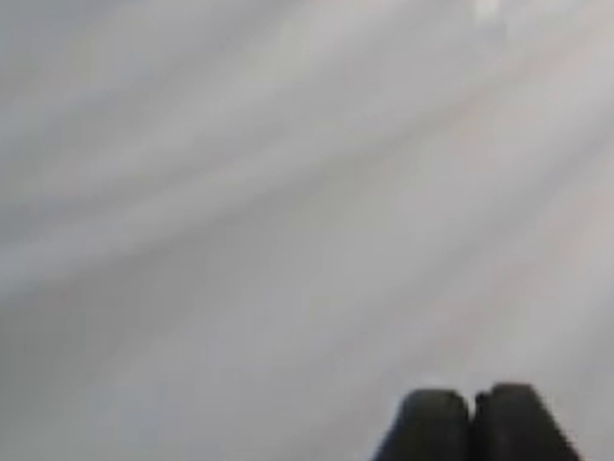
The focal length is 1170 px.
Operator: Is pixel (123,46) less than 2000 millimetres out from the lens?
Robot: yes
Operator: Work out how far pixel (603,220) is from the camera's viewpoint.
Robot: The depth is 976 millimetres.
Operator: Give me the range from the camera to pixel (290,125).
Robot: Roughly 981 millimetres.
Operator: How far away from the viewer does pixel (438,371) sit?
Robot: 977 millimetres.
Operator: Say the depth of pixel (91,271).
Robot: Roughly 988 millimetres from the viewpoint.
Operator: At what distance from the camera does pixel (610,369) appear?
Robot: I'd estimate 971 millimetres.
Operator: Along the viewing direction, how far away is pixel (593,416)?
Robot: About 968 millimetres from the camera.
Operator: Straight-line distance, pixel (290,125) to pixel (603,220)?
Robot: About 276 millimetres.
